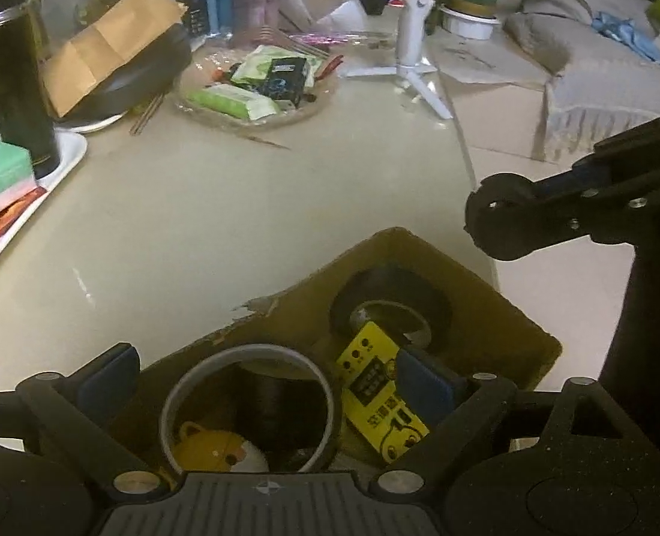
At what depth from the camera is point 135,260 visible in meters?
0.351

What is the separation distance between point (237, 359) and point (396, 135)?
1.311 feet

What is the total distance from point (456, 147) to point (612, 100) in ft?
3.607

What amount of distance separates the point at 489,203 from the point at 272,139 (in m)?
0.367

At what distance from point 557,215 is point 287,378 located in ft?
0.467

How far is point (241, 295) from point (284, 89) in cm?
30.8

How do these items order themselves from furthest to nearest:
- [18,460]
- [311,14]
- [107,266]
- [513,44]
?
[513,44] → [311,14] → [107,266] → [18,460]

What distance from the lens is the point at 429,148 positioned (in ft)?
1.717

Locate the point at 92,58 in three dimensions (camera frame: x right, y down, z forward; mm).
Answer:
(-278, -252, 435)

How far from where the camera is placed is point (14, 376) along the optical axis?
10.14 inches

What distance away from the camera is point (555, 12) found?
4.814ft

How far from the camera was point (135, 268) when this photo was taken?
1.134 ft

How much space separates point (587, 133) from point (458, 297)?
1382 mm

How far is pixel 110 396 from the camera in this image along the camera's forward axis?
111mm

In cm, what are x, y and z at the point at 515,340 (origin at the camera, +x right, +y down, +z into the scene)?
(11.0, 4.3, 24.4)

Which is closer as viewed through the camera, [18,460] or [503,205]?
[18,460]

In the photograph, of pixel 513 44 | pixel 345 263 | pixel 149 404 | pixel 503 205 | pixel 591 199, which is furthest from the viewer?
pixel 513 44

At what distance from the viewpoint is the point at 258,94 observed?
0.519m

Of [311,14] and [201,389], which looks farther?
[311,14]

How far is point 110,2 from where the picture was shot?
0.579 m

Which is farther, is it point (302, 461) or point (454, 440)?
point (302, 461)

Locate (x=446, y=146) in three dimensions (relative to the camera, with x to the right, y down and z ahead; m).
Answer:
(0.149, -0.149, 0.533)

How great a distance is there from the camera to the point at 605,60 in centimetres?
112.4
